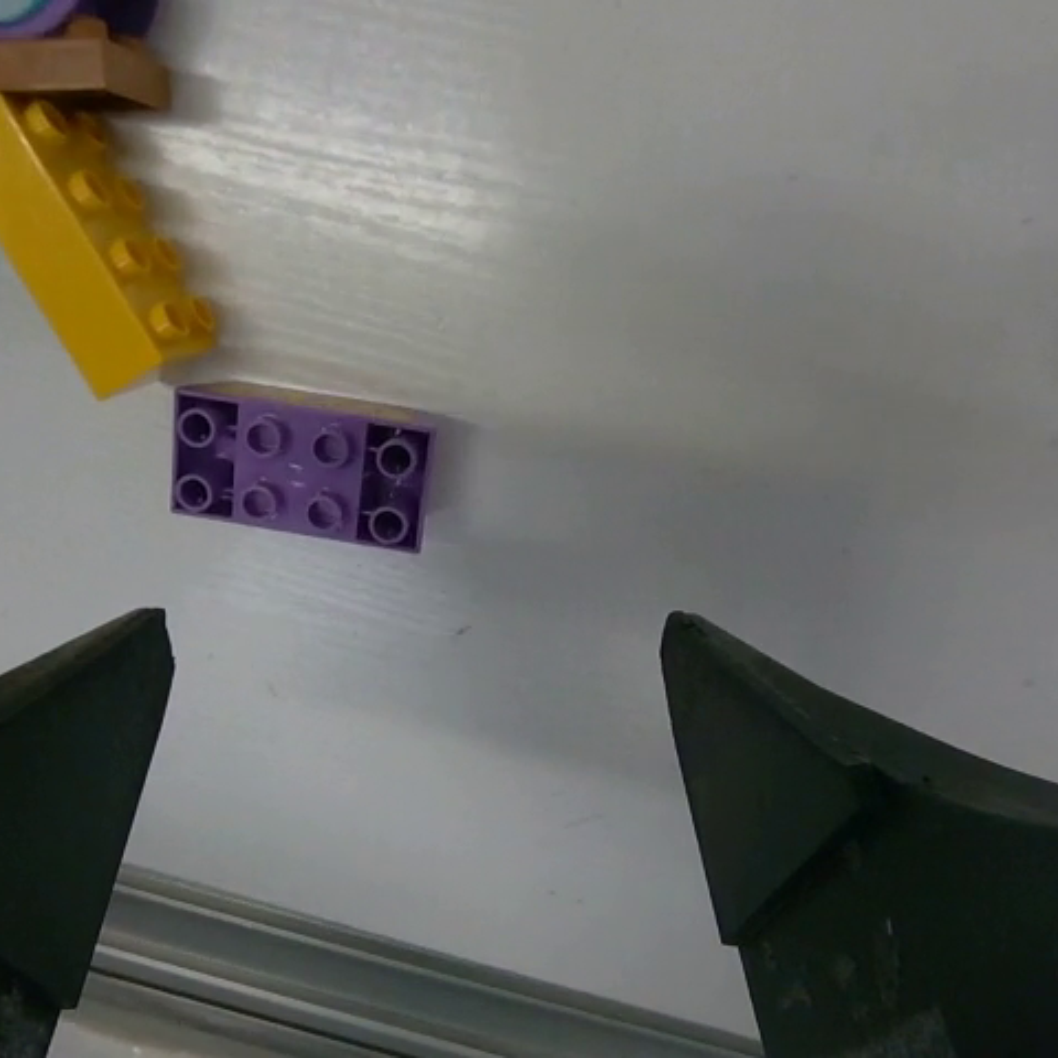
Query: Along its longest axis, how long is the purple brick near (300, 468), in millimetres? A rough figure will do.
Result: Roughly 63 mm.
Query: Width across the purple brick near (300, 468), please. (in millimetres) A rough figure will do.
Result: Roughly 32 mm.
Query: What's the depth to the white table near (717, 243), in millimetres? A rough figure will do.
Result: Roughly 197 mm.
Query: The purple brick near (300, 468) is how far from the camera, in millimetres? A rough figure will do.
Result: Roughly 206 mm.
